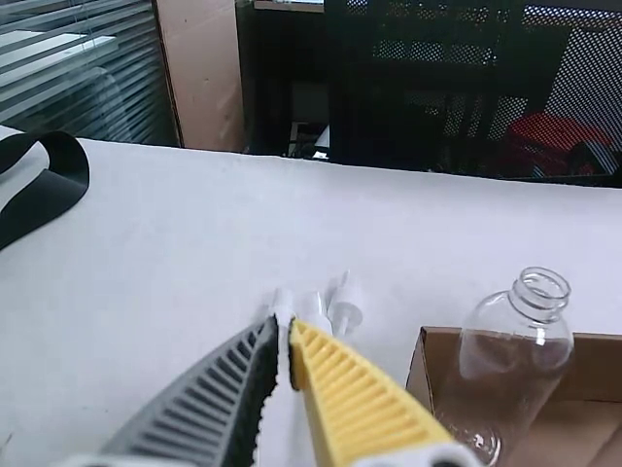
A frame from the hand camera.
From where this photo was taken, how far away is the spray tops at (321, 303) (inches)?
It's 12.5 in away.
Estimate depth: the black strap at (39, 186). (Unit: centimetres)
It's roughly 43.0 cm from the lens.
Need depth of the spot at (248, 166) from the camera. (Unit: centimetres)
About 49.6 cm from the camera.
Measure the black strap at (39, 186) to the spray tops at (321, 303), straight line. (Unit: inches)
Somewhere around 12.2 in.
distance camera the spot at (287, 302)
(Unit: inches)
Maybe 12.4 in.
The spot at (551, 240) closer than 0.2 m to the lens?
no
